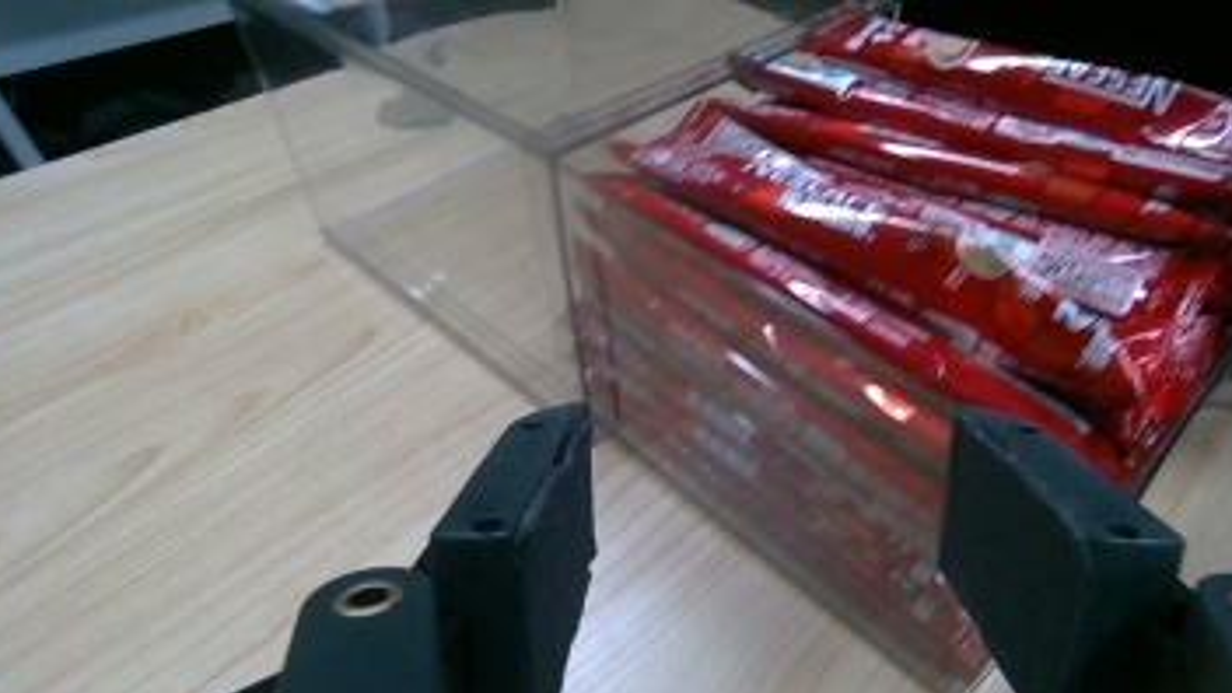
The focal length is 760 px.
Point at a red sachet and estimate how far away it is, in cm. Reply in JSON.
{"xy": [894, 152], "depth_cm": 20.5}
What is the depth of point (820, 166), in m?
0.214
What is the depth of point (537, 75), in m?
0.384
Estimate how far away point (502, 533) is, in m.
0.072
